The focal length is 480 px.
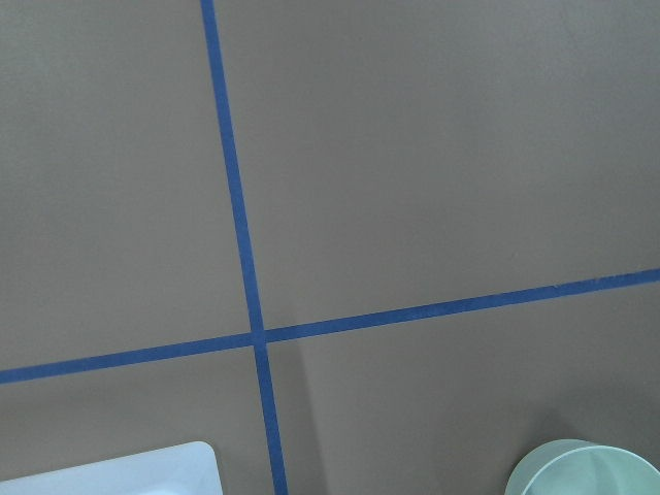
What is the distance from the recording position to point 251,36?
15.22 inches

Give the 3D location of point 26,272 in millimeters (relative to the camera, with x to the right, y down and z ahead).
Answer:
(-239, 18, 377)

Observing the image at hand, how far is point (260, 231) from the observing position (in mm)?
382

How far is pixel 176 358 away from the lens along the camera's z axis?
1.237ft

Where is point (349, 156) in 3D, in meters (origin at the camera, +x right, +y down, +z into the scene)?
(0.015, -0.076, 0.386)

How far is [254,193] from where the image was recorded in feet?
1.26

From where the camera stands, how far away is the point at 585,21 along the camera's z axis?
395mm

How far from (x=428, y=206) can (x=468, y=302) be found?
8.3cm

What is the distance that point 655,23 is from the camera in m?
0.40

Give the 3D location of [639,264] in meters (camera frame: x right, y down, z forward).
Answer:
(0.252, 0.012, 0.390)

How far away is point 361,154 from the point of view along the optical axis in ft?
1.27

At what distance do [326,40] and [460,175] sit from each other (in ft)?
0.51

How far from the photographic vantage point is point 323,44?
15.27 inches

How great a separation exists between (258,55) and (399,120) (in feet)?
0.41

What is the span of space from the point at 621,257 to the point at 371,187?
212mm

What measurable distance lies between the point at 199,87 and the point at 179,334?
19.8 cm

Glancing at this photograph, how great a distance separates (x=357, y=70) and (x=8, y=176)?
0.29 meters

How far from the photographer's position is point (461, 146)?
389 mm
